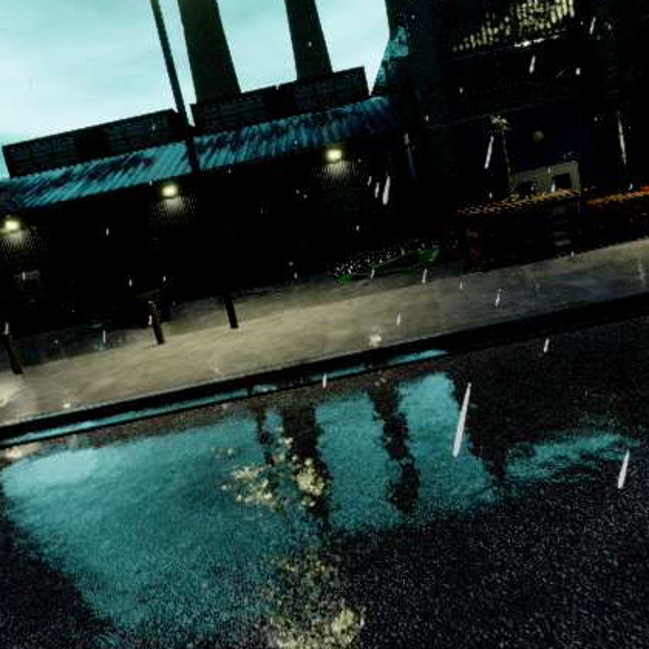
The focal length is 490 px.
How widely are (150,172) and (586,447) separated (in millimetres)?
22506

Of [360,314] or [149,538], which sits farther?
[360,314]

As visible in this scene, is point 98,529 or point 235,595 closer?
point 235,595

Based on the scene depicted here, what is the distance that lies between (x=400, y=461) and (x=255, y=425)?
8.65 ft

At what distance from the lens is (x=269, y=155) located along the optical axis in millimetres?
21282

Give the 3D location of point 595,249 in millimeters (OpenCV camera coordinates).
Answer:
(7484, -2118, 13331)

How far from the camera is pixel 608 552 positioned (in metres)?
3.78

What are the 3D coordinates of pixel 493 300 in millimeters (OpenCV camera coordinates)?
(3598, -557, 10414)

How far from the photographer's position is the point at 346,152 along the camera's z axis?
26.9 metres

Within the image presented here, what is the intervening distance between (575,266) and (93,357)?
42.2ft

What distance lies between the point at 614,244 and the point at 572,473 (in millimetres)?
10885

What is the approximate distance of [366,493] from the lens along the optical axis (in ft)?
17.0

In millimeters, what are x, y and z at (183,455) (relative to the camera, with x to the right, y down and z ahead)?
(-1942, 1754, 7087)

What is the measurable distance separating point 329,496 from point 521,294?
700cm

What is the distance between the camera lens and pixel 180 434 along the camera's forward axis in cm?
782

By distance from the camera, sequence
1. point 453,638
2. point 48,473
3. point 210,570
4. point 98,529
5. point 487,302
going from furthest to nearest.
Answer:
1. point 487,302
2. point 48,473
3. point 98,529
4. point 210,570
5. point 453,638

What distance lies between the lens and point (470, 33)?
739 inches

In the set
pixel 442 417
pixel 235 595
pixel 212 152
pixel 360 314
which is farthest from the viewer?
pixel 212 152

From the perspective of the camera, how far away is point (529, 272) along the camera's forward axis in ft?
40.4

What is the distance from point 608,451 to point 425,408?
232 cm

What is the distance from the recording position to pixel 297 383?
8.67 metres

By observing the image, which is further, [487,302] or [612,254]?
[612,254]

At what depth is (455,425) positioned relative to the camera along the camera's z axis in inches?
241
